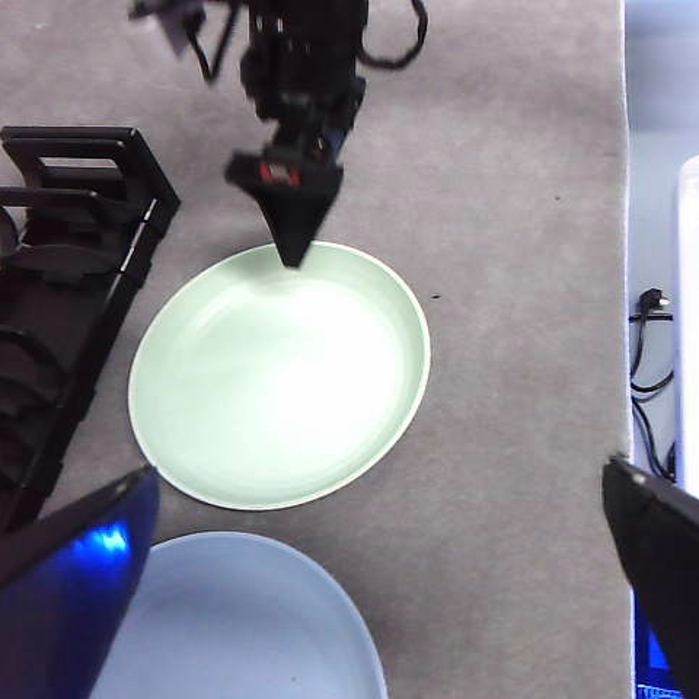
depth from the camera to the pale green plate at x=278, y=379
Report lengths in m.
0.451 m

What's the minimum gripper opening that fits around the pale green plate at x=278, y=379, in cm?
20.3 cm

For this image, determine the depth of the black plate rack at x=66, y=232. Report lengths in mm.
532 mm

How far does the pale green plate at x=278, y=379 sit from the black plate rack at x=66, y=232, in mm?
229 mm

